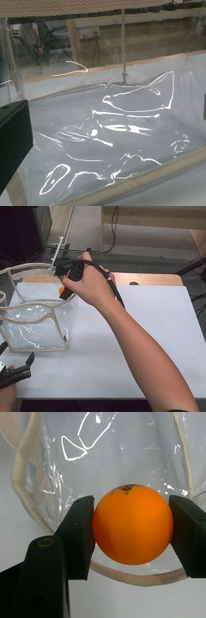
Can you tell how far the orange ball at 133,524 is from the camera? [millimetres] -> 86 mm
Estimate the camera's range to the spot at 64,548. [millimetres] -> 79 mm
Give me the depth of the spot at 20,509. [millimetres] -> 313 mm
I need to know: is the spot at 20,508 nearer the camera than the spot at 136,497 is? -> no
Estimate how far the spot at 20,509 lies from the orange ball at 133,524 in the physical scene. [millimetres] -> 271 mm
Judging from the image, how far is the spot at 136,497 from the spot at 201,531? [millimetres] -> 34 mm
